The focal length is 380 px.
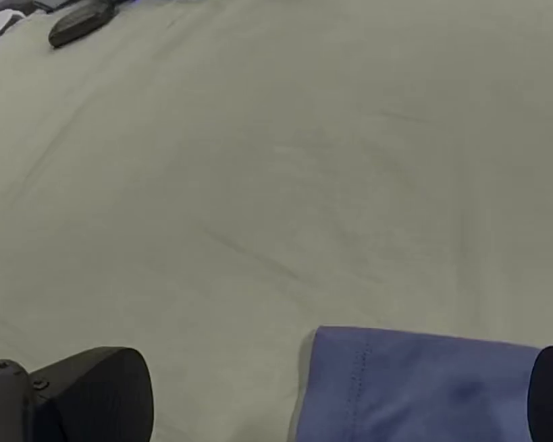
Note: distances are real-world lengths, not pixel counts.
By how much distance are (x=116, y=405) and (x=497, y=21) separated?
1.148ft

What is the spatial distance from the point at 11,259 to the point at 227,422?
16.0cm

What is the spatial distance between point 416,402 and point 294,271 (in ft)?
0.233

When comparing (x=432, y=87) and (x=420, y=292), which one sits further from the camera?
(x=432, y=87)

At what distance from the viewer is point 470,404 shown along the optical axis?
0.367 ft

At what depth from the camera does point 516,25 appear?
24.4 cm

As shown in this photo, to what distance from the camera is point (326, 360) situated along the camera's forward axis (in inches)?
5.23

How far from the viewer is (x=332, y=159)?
0.192m

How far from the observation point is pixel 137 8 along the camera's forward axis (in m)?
0.395

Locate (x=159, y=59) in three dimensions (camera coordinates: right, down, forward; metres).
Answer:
(-0.102, -0.131, 0.296)

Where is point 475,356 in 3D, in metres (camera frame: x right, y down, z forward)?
(0.069, 0.052, 0.121)

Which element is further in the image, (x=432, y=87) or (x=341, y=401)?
(x=432, y=87)

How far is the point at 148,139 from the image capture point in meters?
0.232

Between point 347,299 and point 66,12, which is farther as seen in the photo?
point 66,12

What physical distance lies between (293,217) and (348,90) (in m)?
0.100

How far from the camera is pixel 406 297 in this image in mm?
141

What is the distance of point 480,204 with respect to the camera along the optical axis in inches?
6.21

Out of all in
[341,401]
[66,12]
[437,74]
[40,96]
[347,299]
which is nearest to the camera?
[341,401]

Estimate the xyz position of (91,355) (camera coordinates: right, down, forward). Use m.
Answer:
(-0.046, 0.034, 0.086)

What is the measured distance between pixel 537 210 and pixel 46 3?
72.2 centimetres

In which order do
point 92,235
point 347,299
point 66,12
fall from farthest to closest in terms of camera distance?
point 66,12 → point 92,235 → point 347,299

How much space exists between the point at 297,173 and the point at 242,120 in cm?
5.9

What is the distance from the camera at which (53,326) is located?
0.540 ft
